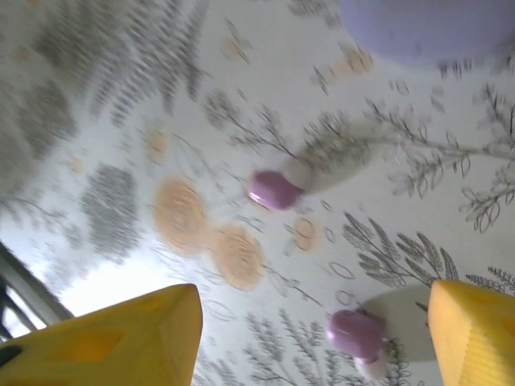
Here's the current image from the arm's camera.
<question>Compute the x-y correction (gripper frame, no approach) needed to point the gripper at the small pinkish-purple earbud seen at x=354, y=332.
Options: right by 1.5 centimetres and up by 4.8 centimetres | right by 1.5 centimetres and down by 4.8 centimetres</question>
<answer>right by 1.5 centimetres and down by 4.8 centimetres</answer>
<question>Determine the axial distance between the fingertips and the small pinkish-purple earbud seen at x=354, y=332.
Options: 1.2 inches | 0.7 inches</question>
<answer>1.2 inches</answer>
